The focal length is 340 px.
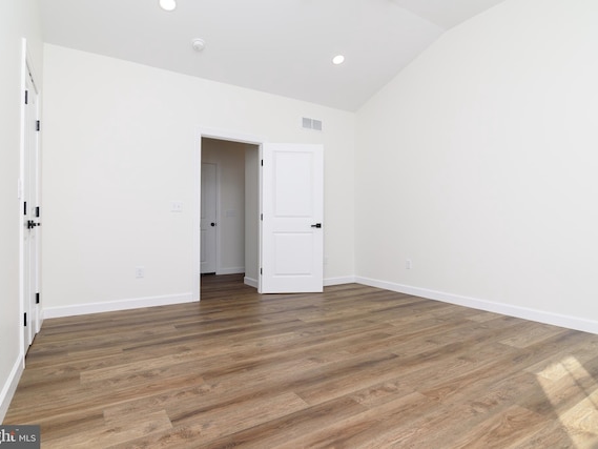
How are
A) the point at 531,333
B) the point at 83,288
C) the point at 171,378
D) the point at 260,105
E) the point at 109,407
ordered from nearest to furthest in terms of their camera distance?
the point at 109,407
the point at 171,378
the point at 531,333
the point at 83,288
the point at 260,105

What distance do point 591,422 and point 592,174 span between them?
239cm

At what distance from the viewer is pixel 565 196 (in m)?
3.28

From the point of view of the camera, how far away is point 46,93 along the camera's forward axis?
354 centimetres

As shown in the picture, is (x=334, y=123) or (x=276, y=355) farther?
(x=334, y=123)

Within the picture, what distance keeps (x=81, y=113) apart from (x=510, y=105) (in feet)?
15.3

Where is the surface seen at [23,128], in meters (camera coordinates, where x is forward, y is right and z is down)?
(2.32, -1.85, -0.64)

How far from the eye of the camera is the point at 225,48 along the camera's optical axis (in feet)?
13.3

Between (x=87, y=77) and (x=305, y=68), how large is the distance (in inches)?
102

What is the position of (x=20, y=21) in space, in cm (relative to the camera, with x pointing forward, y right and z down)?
(233, -188, -137)

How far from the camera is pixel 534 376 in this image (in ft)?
7.19

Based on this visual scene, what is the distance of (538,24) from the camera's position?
11.4 ft

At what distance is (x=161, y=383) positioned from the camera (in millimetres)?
2126

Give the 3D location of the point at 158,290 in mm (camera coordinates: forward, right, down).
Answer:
(4130, -1693, 796)

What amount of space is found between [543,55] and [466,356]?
3.13m

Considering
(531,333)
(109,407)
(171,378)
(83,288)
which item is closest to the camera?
(109,407)

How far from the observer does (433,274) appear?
4.51 m

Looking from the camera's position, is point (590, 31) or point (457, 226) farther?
point (457, 226)

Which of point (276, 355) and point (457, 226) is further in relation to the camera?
point (457, 226)

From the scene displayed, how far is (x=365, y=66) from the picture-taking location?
4.79 meters

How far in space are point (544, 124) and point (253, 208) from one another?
3.92 meters

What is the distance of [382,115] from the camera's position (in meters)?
5.31

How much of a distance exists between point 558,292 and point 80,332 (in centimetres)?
455
